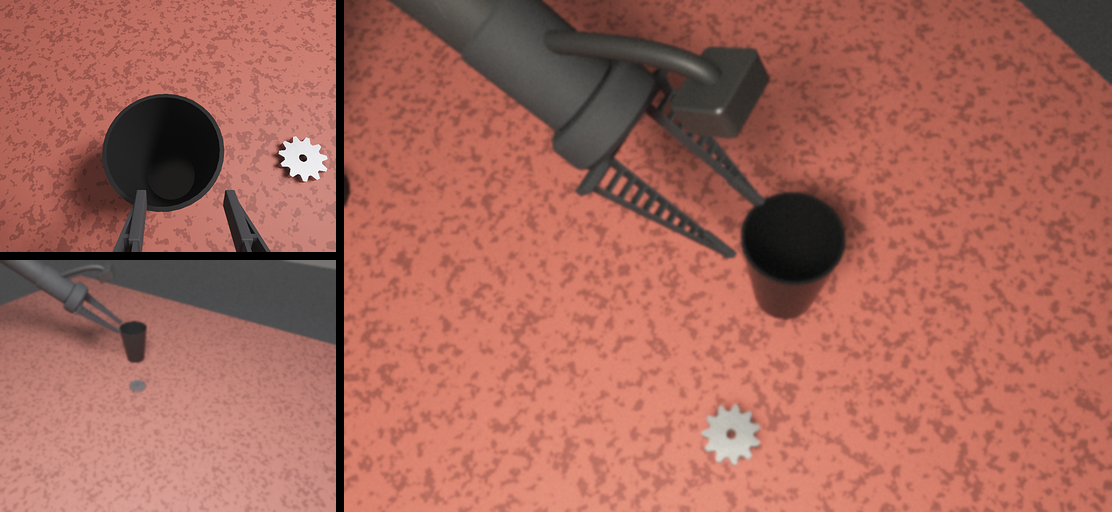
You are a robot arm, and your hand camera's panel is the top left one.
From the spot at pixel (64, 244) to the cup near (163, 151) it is 141 mm.
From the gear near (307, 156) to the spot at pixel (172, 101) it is 171 mm.
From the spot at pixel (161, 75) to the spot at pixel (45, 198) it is 205 mm.
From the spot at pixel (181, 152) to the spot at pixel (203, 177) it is 66 mm.
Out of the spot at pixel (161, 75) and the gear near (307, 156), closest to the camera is the gear near (307, 156).
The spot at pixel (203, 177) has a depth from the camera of 190 mm.
